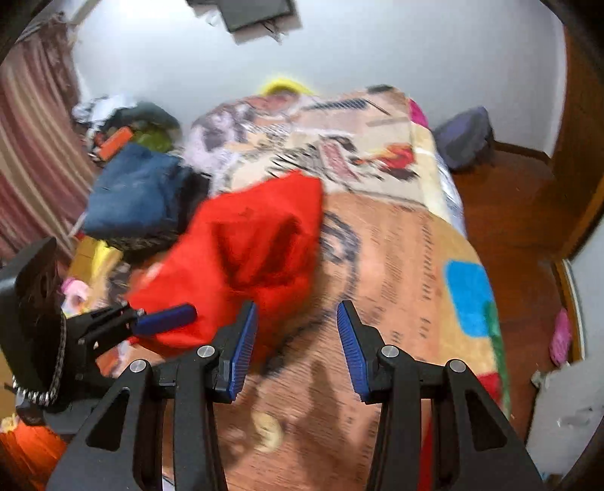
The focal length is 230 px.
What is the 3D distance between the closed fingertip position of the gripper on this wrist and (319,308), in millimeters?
103

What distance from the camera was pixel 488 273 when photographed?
2.403ft

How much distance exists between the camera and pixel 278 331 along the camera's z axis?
21.6cm

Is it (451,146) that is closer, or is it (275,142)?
(275,142)

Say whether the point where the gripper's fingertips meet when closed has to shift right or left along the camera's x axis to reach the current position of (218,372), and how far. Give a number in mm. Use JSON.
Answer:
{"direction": "left", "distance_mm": 27}

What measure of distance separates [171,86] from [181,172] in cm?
137.6

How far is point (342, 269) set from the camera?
0.831ft

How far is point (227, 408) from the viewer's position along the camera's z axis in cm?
17.5

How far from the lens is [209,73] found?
1.143 m

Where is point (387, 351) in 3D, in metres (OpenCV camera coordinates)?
(0.034, 0.037, 0.074)

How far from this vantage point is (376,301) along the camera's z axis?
231 mm

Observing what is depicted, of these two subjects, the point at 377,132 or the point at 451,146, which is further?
the point at 451,146

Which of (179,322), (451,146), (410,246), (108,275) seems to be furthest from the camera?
(451,146)

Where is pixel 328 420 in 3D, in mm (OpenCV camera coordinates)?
(28, 140, 153)

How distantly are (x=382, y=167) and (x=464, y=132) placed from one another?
39.57 inches

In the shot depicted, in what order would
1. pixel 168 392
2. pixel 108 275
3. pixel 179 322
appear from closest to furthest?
pixel 168 392
pixel 179 322
pixel 108 275

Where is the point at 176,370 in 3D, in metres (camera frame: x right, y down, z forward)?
(-0.041, 0.042, 0.066)

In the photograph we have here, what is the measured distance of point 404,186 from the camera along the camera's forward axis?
397 millimetres

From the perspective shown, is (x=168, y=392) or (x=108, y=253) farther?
(x=108, y=253)

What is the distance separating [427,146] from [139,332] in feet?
2.343

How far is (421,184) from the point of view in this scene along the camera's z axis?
0.427 metres

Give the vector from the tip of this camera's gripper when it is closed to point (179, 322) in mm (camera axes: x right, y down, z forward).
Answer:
(-90, 19, 29)

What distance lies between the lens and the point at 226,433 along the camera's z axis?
160 millimetres

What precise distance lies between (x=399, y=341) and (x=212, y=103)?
5.682 feet

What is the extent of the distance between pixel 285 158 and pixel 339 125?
24.1 centimetres

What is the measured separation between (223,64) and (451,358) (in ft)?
5.545

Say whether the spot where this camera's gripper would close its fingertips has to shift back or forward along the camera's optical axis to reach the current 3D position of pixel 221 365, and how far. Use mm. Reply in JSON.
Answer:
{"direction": "back", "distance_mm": 59}
